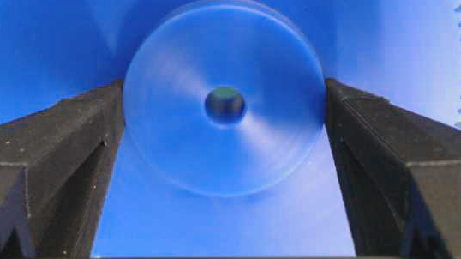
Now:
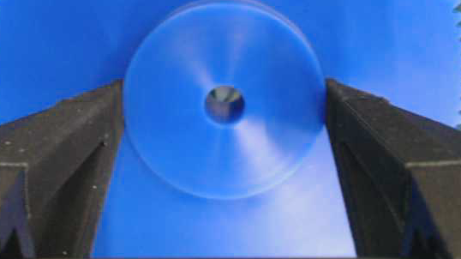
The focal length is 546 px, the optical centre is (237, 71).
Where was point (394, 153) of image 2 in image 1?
on the gripper
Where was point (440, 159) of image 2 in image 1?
on the gripper
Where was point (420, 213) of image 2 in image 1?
on the gripper
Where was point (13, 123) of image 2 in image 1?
on the gripper
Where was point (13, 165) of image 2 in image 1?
on the gripper
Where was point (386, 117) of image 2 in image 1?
on the gripper
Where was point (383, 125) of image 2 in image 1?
on the gripper
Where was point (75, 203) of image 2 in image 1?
on the gripper
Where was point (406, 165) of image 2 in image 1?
on the gripper
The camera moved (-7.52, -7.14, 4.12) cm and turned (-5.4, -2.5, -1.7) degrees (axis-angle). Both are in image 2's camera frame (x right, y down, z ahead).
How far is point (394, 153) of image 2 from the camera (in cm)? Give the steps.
Match in image 1: it moves with the camera, so can't triangulate
Depth by eye ~ 10.4 cm
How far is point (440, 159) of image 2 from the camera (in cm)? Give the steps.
Match in image 1: it moves with the camera, so can't triangulate
Depth by eye ~ 9.7 cm
